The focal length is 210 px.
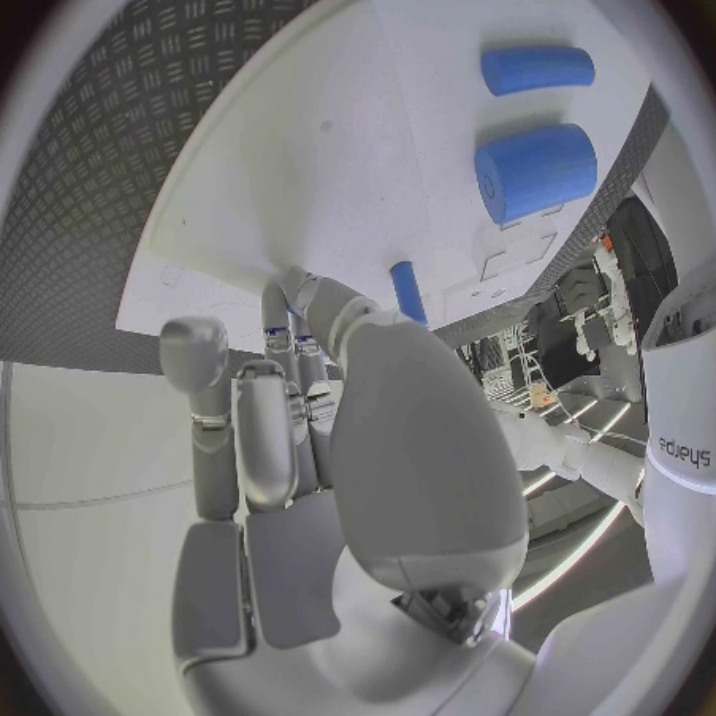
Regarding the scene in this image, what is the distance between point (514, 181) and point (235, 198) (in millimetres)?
128

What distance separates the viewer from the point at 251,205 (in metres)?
0.081

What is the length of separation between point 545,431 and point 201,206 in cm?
60.3

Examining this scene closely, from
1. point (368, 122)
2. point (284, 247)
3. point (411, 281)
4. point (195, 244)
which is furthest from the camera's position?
point (411, 281)

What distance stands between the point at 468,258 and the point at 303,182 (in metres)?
0.156

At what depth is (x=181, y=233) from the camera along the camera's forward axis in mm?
76

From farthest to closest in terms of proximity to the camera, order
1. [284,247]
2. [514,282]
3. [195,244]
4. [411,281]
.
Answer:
[514,282] > [411,281] > [284,247] > [195,244]

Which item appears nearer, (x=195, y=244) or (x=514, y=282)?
(x=195, y=244)

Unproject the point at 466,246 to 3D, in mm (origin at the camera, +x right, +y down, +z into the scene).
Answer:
(90, -74, 155)

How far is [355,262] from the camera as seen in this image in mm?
144

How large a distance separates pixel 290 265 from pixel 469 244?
0.458ft

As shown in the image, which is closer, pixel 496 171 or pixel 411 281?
pixel 496 171

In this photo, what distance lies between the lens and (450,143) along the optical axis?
7.5cm

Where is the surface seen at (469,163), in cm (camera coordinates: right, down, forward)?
(6.0, -8.3, 8.7)

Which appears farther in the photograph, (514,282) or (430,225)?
(514,282)

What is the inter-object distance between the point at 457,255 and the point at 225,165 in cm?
17.2

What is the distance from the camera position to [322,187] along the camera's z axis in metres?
0.086

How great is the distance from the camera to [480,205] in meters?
0.116

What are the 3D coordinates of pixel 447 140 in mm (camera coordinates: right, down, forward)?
(41, -80, 73)

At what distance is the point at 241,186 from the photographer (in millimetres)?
71

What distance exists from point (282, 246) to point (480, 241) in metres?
0.150

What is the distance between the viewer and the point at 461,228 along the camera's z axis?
13.3 cm

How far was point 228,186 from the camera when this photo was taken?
0.223 ft
